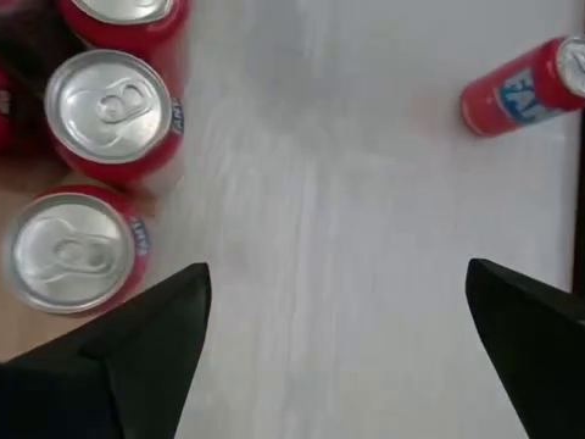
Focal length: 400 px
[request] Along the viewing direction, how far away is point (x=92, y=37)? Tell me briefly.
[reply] The z-distance from the camera to point (x=92, y=37) is 19.2 centimeters.
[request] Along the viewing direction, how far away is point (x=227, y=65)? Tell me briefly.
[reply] The z-distance from the camera to point (x=227, y=65) is 36.8 centimeters.
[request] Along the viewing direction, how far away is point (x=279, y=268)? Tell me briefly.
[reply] The z-distance from the camera to point (x=279, y=268) is 37.3 centimeters.
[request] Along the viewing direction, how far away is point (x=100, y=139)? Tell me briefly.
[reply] The z-distance from the camera to point (x=100, y=139) is 18.2 centimeters.
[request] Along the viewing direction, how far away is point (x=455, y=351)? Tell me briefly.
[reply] The z-distance from the camera to point (x=455, y=351) is 41.7 centimeters.
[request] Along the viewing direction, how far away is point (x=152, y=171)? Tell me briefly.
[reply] The z-distance from the camera to point (x=152, y=171) is 20.5 centimeters.
